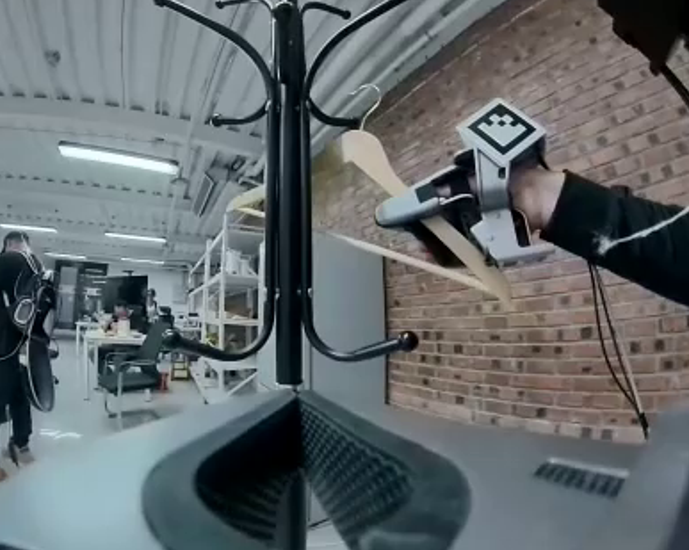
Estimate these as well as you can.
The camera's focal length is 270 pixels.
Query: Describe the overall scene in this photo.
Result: A hand wearing a gripper-like device with a black-and-white marker reaches toward a clothes hanger on a black coat stand. Behind it is a brick wall, and to the left is an office-like room with shelves, desks, a chair and people. Long ceiling lights hang overhead.
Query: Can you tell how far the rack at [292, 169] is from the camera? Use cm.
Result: approximately 30.6 cm
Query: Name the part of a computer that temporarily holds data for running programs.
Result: RAM, or random-access memory
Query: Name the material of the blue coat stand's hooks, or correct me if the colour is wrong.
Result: The coat stand is black, not blue.
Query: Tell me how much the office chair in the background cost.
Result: The photo can't show what the chair cost.
